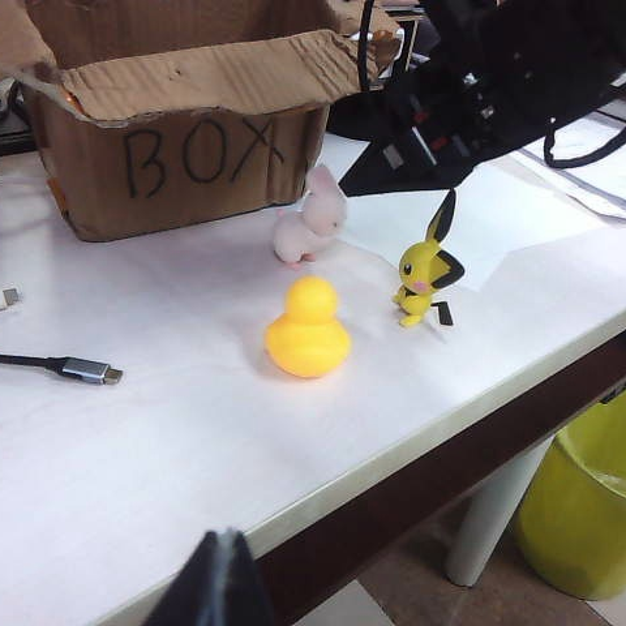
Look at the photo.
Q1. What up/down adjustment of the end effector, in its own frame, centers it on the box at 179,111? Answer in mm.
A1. Up 25 mm.

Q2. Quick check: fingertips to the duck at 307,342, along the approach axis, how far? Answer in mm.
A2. About 188 mm.

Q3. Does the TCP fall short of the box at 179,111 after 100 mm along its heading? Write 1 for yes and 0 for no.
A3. 1

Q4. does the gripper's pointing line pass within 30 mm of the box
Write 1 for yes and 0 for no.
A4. 0

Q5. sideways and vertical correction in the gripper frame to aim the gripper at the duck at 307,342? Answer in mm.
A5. Right 18 mm, down 76 mm.

